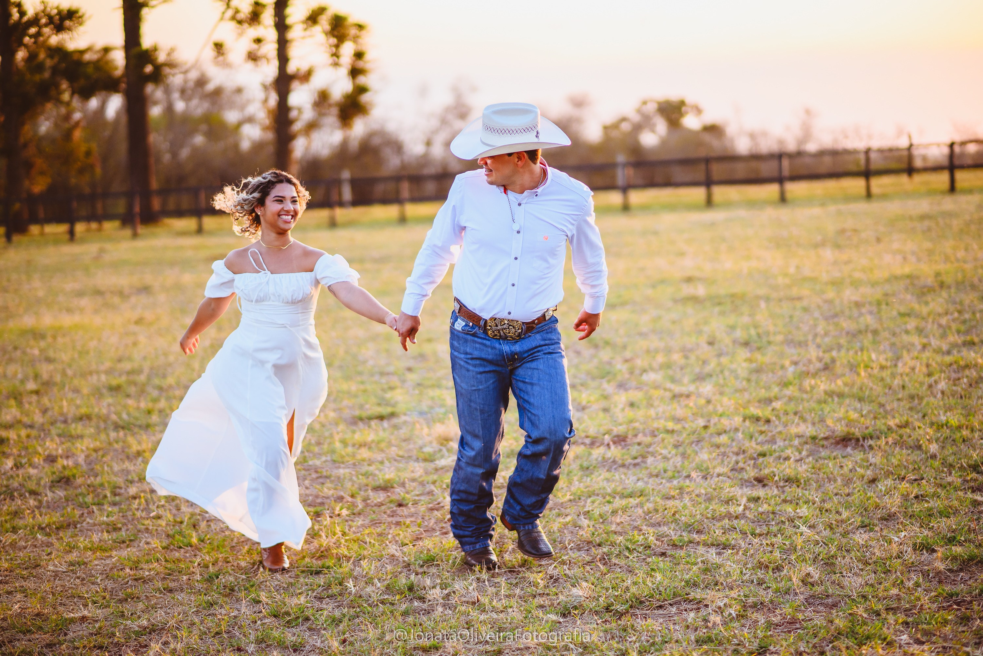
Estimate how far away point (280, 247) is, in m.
8.803
